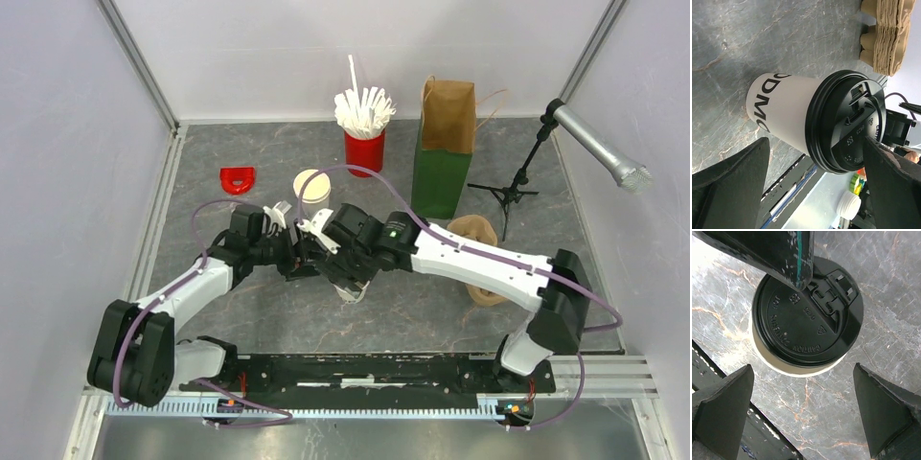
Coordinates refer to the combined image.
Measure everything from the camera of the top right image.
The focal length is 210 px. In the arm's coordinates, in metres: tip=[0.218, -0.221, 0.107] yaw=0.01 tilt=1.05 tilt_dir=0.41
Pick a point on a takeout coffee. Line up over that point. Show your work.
Takeout coffee: at (783, 110)
Where the gripper would land: (815, 140)
Error right in the picture ≈ 0.018 m (measured parallel to the ground, though from here the point appears left of the landing spot)
Error up in the picture ≈ 0.004 m
Picture right, in the arm's axes = (cos(yaw), sin(yaw)) = (cos(0.01), sin(0.01)) = (1.000, 0.010)
Picture up, in the arm's axes = (-sin(yaw), cos(yaw)) = (-0.010, 1.000)
Move = error right · picture right + error up · picture up = 0.018 · (1.000, 0.010) + 0.004 · (-0.010, 1.000) = (0.018, 0.004) m
Target = tip + move = (0.218, -0.221) + (0.018, 0.004) = (0.236, -0.217) m
Distance to move = √(0.018² + 0.004²) = 0.018 m
Already lined up (within 0.02 m)? 0.018 < 0.02, so yes
